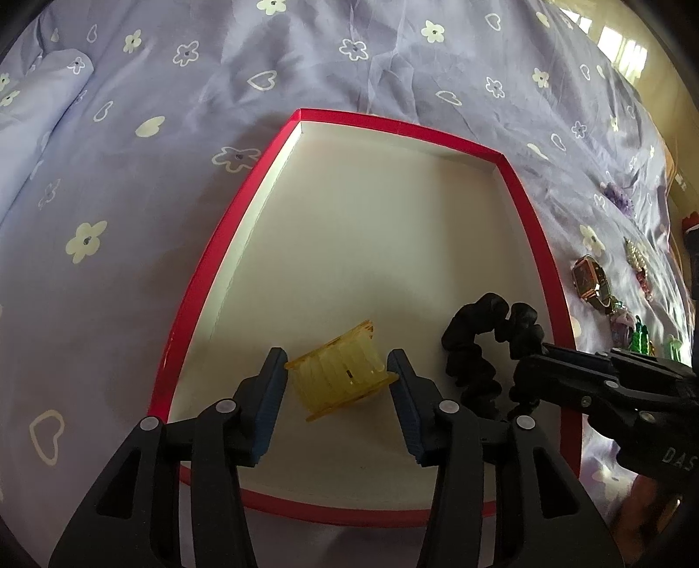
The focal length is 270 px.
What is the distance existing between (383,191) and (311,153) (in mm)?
74

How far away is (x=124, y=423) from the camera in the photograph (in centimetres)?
9.2

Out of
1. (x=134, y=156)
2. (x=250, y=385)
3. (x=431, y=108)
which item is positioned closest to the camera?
(x=250, y=385)

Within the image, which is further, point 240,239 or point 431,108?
point 431,108

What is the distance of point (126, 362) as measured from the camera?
0.11 meters

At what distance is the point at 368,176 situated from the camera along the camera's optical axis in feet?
0.67

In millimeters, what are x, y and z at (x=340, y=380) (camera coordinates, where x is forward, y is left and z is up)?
(97, -1, -35)

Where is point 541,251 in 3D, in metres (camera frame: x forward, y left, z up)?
(0.154, -0.149, 0.026)

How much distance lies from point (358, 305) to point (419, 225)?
8.0 cm

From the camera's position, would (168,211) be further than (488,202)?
No

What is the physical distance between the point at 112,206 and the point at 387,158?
0.24m

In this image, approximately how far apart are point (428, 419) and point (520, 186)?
0.22m

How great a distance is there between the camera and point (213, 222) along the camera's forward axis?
0.521 feet

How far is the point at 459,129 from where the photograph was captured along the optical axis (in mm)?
253

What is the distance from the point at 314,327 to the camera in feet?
0.45

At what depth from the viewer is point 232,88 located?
240mm

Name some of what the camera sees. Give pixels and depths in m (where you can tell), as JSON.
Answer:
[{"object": "scrunchie", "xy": [481, 345]}, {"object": "purple ornament", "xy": [616, 195]}, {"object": "red-rimmed tray", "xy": [396, 125], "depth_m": 0.217}, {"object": "watch", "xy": [590, 280]}]

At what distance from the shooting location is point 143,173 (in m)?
0.17
